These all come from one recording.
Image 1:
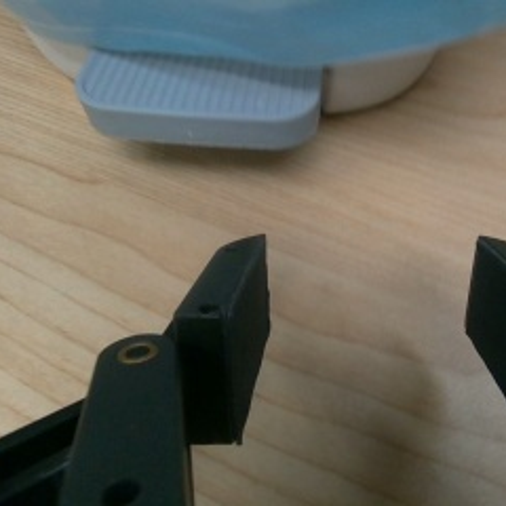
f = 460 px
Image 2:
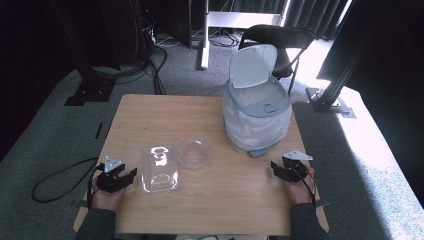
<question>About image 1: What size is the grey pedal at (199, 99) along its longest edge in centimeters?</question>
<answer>Approx. 6 cm</answer>
